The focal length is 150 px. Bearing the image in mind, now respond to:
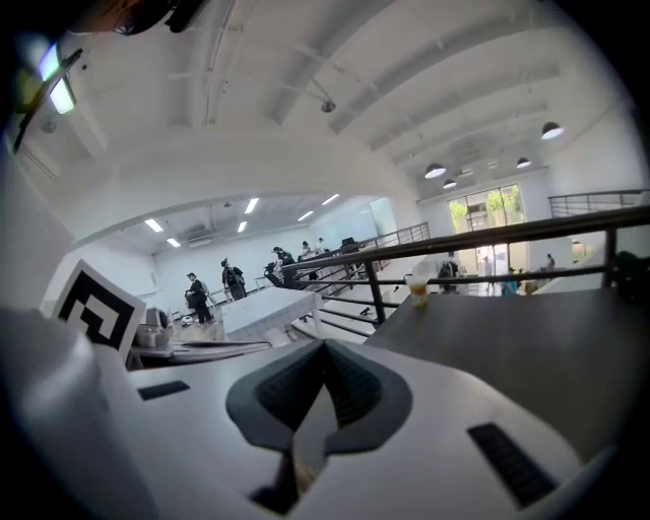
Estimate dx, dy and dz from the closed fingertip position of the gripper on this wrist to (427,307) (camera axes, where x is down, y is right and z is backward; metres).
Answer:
(0.146, 0.459, -0.501)

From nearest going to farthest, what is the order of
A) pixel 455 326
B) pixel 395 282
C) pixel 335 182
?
pixel 455 326, pixel 395 282, pixel 335 182

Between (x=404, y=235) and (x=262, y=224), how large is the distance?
529.0cm

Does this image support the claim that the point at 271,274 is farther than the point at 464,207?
No

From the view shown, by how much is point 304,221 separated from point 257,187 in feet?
12.630

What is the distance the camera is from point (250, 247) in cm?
559.8

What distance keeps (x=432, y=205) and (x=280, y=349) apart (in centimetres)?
721.0

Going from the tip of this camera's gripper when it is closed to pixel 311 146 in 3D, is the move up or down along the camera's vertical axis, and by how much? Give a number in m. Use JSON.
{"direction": "up", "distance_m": 2.459}

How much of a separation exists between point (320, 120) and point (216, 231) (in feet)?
16.646

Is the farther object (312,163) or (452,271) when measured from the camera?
(452,271)

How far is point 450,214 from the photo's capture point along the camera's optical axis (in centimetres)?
502.9

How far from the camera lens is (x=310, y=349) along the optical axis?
0.093m

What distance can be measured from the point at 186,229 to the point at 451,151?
9.780 metres

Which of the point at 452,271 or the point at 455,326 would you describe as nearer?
the point at 455,326

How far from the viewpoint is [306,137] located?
2585 mm

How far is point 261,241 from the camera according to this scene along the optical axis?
570.5cm

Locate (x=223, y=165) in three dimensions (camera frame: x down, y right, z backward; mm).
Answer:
(-1392, -1455, -1714)

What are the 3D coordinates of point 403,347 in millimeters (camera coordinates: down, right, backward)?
(275, 250, -432)

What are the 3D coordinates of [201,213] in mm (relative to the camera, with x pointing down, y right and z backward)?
(-1566, -3955, -3940)

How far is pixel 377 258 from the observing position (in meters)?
1.003

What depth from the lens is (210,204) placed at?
5.632 ft

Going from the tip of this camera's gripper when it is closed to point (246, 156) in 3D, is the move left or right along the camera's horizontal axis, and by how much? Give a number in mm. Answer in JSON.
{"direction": "left", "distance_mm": 1229}

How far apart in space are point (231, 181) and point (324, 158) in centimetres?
202.1

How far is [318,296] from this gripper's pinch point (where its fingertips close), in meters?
1.320

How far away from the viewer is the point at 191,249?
14.786 feet

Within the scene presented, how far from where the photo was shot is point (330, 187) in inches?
114.80

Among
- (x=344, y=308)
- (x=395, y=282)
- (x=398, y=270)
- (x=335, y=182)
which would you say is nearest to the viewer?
(x=395, y=282)
